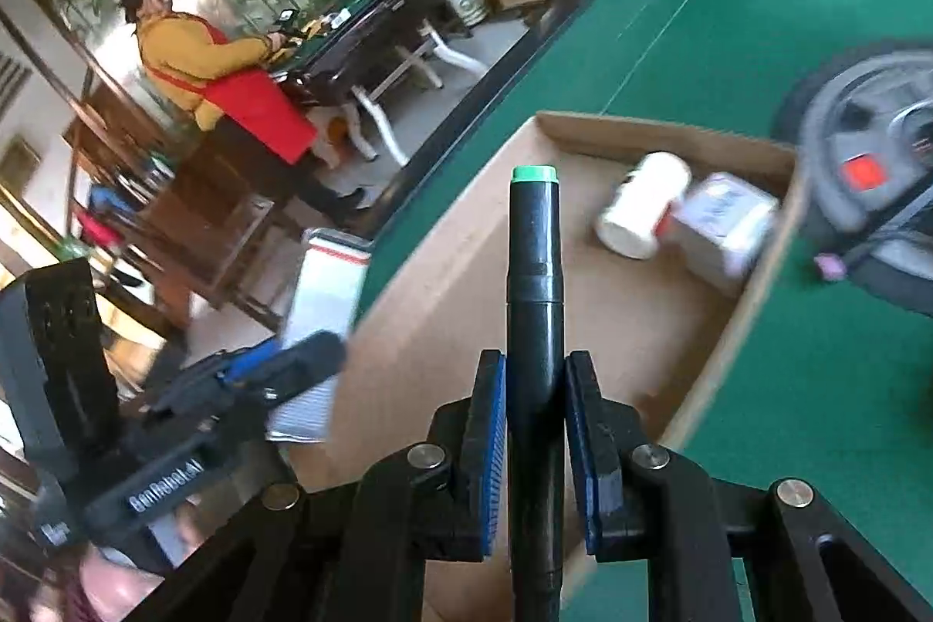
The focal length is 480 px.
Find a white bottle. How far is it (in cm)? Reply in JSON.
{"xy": [644, 207], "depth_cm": 25.7}
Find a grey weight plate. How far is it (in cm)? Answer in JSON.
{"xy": [922, 164], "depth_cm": 20.7}
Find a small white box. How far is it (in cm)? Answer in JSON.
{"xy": [725, 222], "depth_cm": 20.5}
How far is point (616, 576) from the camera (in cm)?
17.5
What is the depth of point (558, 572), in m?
0.098
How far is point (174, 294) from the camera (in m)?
2.617
